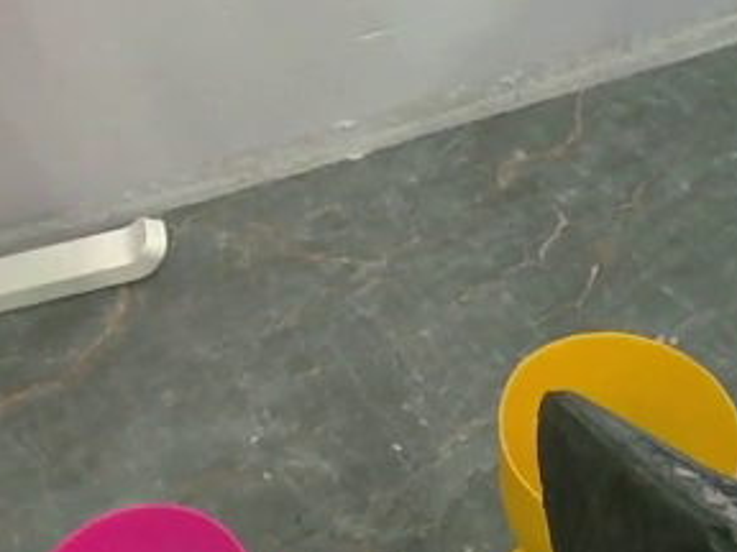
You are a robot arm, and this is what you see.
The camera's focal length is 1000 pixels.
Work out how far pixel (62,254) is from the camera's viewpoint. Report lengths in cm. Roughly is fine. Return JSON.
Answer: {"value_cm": 62}
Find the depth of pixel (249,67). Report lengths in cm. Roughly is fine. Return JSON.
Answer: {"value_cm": 62}
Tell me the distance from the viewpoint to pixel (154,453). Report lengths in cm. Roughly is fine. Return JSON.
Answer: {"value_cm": 56}
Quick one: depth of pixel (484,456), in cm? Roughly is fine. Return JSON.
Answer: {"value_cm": 54}
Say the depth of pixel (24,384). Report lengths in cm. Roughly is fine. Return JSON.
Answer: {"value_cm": 59}
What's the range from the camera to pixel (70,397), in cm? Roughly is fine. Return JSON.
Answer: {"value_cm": 58}
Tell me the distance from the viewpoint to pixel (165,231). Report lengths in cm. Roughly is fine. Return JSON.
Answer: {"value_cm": 62}
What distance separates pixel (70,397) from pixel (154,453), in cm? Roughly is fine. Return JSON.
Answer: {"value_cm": 7}
